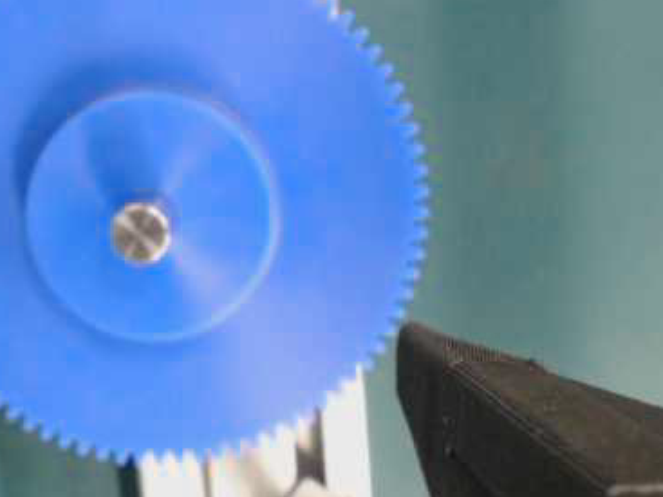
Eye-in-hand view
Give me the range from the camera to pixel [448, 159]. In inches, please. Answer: 12.7 in
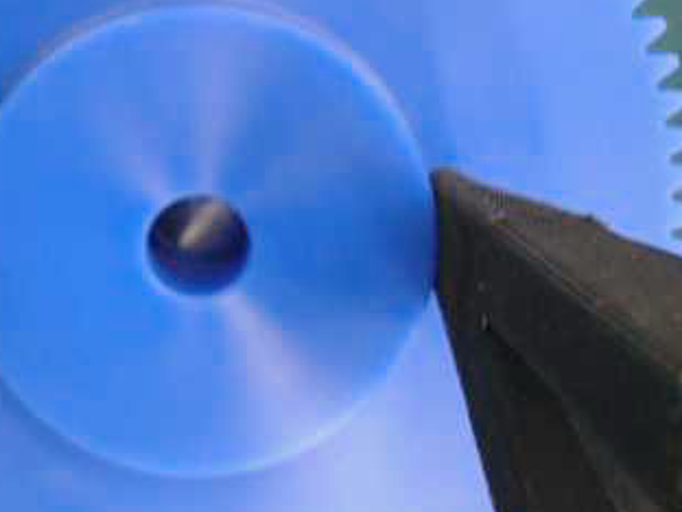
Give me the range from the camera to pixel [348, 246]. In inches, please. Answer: 6.4 in
